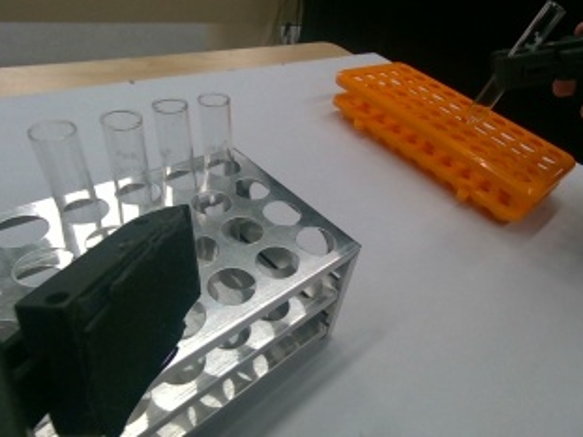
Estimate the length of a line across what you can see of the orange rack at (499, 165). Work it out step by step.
True size ≈ 23.7 cm
Edges: (338, 78), (546, 194)
Size in the image = √((546 - 338)² + (194 - 78)²) = 238 px
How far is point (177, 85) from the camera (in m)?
0.43
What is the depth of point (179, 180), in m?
0.20
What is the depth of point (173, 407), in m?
0.15
